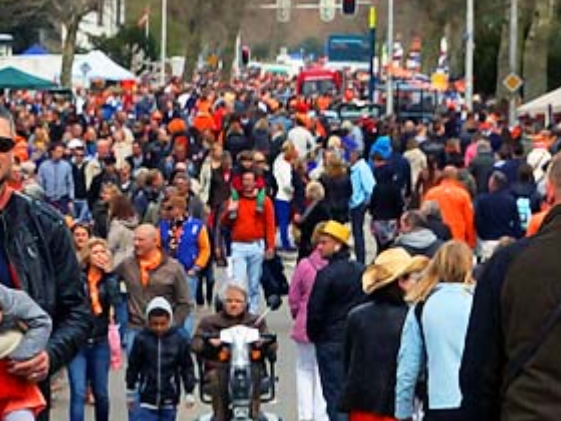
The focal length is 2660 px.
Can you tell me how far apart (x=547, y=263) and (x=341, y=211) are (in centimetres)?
2241

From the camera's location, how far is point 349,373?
12.1m

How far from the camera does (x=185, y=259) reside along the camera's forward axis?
23.2 m

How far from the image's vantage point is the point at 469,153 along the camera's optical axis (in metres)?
40.1

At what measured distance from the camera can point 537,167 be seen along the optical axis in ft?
114

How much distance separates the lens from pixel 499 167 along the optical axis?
3192 centimetres

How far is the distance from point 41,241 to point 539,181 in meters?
24.2

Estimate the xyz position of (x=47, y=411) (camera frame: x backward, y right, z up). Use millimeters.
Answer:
(-8801, -772, -666)

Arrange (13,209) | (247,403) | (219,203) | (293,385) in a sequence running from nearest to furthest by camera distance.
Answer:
(13,209) < (247,403) < (293,385) < (219,203)

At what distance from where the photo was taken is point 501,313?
752 centimetres

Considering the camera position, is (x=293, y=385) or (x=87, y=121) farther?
(x=87, y=121)

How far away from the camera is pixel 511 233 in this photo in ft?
86.1

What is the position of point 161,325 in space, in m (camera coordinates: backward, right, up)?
(-15.55, -0.70, -0.67)

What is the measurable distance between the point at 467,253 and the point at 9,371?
358cm

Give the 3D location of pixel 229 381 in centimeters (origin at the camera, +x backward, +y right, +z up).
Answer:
(-1609, -31, -103)

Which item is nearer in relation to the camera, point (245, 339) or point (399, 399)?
point (399, 399)

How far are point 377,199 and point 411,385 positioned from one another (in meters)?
20.3

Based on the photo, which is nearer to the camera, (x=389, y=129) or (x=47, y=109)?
(x=389, y=129)

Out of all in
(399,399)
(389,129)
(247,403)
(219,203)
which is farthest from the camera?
(389,129)

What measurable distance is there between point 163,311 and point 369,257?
1927cm

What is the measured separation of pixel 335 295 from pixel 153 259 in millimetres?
1236

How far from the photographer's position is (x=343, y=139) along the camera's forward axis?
4558cm

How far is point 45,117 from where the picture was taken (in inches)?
2325
